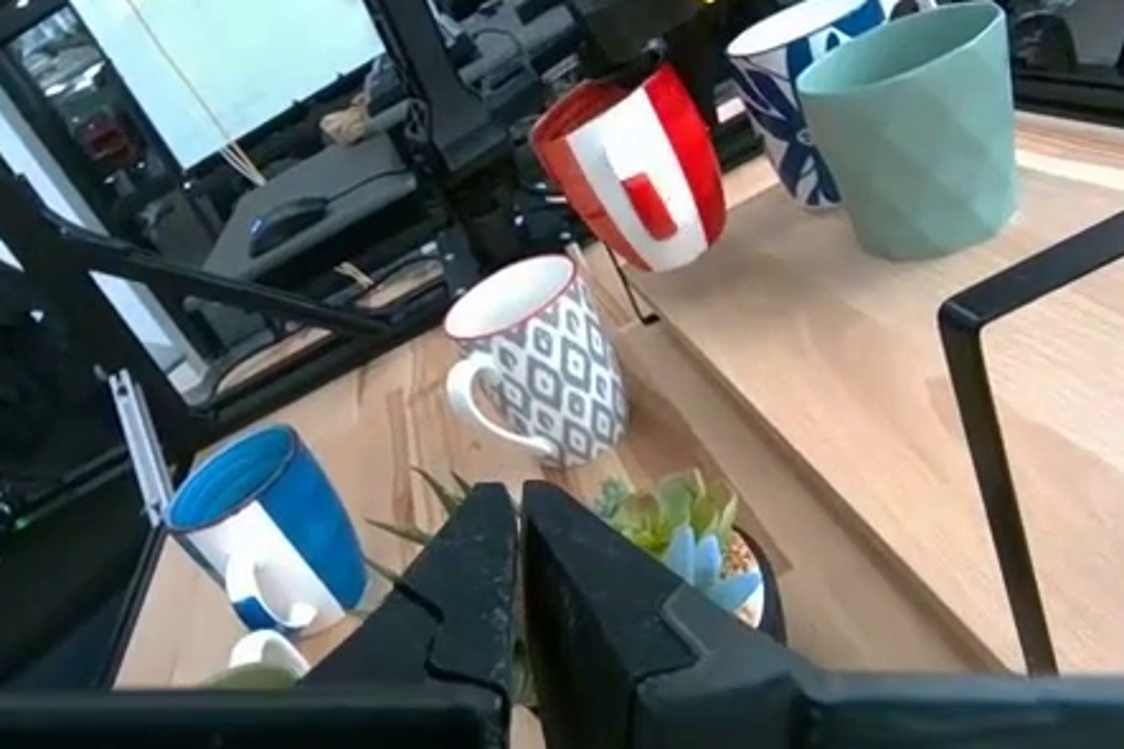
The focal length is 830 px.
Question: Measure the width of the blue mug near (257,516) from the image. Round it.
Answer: The blue mug near (257,516): about 8 cm.

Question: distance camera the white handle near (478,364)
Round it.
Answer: Approximately 45 cm.

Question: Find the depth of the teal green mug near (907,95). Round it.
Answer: That's 36 cm.

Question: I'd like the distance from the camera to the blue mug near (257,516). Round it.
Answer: 43 cm, roughly.

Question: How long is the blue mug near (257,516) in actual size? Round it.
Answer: About 12 cm.

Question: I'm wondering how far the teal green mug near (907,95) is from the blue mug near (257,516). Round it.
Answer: The distance is about 37 cm.

